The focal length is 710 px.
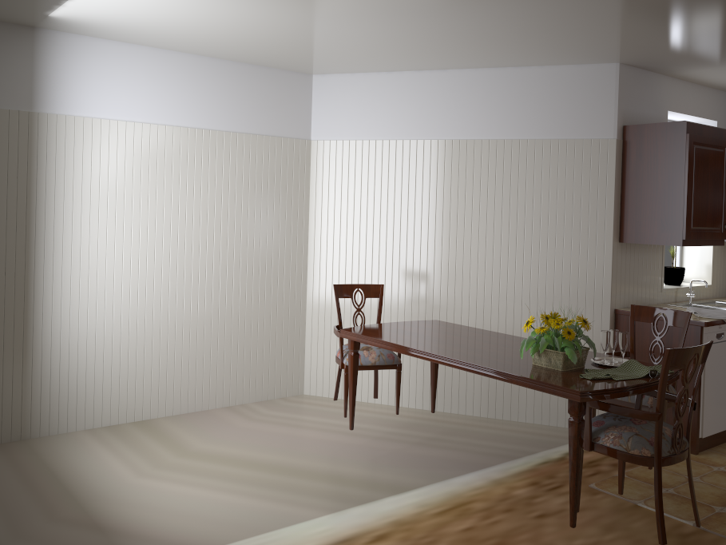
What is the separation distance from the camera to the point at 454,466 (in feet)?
13.3

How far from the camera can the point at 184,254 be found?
4809 millimetres

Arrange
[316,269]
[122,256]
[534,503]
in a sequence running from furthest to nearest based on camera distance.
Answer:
[316,269] > [122,256] > [534,503]

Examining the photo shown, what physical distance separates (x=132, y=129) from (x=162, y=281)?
1019mm

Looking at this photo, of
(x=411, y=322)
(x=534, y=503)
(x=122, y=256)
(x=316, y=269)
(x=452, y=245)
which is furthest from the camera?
(x=316, y=269)

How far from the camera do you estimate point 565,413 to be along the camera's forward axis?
4.85 m

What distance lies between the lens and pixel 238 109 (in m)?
4.96

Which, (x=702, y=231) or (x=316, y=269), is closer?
(x=702, y=231)

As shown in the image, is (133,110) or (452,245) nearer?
(133,110)

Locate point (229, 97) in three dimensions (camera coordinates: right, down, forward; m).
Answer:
(-0.94, -1.23, 4.91)

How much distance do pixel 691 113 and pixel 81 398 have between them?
15.4 ft

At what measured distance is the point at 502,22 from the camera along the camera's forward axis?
12.1 ft

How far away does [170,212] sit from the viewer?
472 cm

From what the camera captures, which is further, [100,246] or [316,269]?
[316,269]

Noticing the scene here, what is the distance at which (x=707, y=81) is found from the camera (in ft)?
16.6

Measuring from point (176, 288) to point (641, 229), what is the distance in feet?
10.2

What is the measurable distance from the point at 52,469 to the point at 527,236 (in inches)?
127

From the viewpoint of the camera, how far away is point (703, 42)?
3961 mm

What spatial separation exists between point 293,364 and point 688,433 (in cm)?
315

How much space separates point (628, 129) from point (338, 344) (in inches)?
101

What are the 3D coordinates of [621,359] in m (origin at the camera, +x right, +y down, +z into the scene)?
(1.20, 0.40, 3.31)

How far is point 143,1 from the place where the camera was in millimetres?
3514

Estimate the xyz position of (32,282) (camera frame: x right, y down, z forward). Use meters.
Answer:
(-1.97, 0.06, 4.24)
